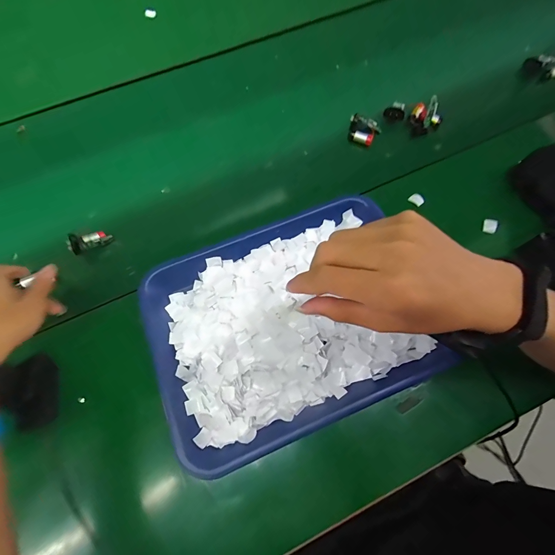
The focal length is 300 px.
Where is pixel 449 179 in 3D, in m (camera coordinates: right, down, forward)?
(0.291, -0.166, 0.507)

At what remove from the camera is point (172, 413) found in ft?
1.06

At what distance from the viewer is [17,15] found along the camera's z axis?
590 mm

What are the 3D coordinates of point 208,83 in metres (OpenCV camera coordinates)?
(-0.150, -0.421, 0.649)

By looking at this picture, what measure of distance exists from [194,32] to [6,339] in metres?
0.68

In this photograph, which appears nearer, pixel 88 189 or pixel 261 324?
pixel 261 324

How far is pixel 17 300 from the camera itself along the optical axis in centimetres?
31.4

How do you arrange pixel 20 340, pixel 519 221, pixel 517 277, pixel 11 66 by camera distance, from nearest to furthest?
pixel 517 277, pixel 20 340, pixel 519 221, pixel 11 66

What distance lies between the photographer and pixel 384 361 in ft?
1.13

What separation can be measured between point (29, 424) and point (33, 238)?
624 millimetres

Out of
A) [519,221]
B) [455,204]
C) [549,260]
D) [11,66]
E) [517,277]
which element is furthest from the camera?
[11,66]

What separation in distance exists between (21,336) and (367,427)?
44.1 centimetres

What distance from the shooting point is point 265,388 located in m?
0.34

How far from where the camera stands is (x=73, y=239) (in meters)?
0.41

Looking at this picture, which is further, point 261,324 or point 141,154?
point 141,154

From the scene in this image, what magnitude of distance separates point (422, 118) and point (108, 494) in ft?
2.35

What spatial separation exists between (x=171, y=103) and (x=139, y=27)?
14.5 cm

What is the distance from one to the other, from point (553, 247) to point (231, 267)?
0.40 metres

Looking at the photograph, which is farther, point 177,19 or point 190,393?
point 177,19

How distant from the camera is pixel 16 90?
24.19 inches

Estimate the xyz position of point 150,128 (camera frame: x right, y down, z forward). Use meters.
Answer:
(-0.298, -0.349, 0.702)

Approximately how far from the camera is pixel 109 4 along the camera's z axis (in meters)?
0.61

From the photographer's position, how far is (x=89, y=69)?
2.086ft
